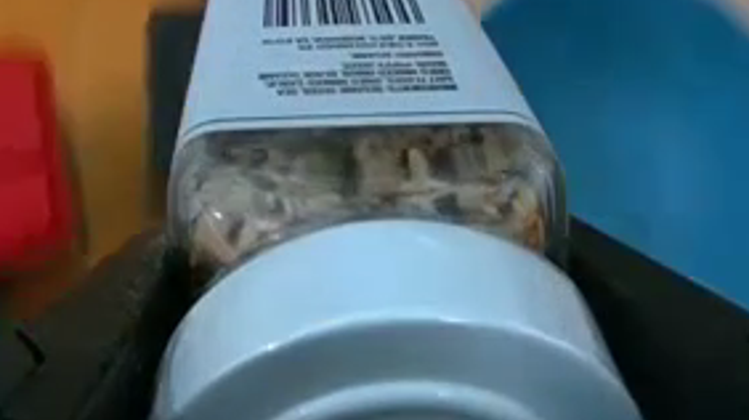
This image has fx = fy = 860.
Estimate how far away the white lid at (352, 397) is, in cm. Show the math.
Real size ≈ 3.8 cm
Edge pixels: (158, 397), (628, 397)
Size in pixels = 628 − 158 = 470 px
Depth = focal length × real size ÷ size in pixels = 860 × 3.8 ÷ 470 = 7.0 cm
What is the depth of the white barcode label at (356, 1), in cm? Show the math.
Real size ≈ 2.3 cm
Edge pixels: (263, 4), (415, 0)
Size in pixels = √((415 − 263)² + (4 − 0)²) = 152 px
Depth = focal length × real size ÷ size in pixels = 860 × 2.3 ÷ 152 = 13.0 cm
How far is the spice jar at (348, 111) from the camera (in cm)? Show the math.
Real size ≈ 3.8 cm
Edge pixels: (183, 121), (522, 101)
Size in pixels = √((522 − 183)² + (121 − 101)²) = 340 px
Depth = focal length × real size ÷ size in pixels = 860 × 3.8 ÷ 340 = 9.6 cm
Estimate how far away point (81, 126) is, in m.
0.350
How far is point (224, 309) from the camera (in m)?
0.072
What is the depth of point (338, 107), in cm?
9.6
